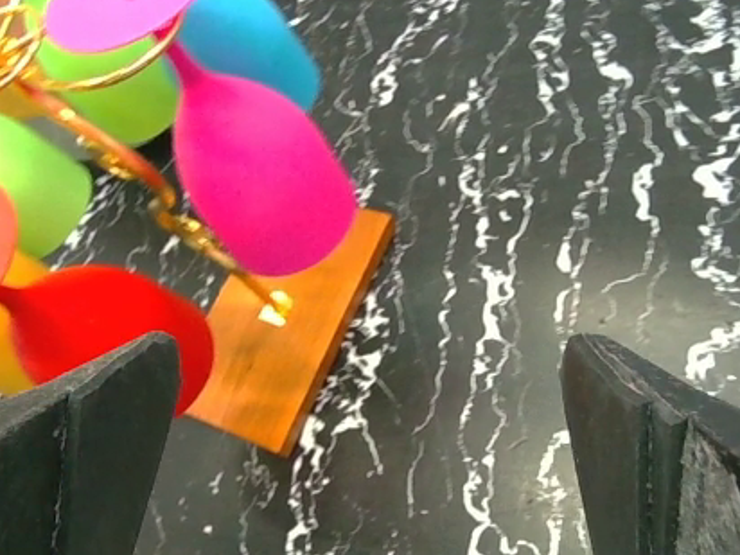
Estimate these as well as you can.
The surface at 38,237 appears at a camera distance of 45.7 cm.
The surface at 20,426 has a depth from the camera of 9.2 cm.
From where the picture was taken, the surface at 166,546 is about 54.5 cm away.
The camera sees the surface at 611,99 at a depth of 59.5 cm.
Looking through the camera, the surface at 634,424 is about 10.4 cm away.
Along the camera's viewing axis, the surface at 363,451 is 52.7 cm out.
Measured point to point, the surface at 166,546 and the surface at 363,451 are 16.9 cm apart.
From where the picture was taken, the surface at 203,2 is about 38.4 cm away.
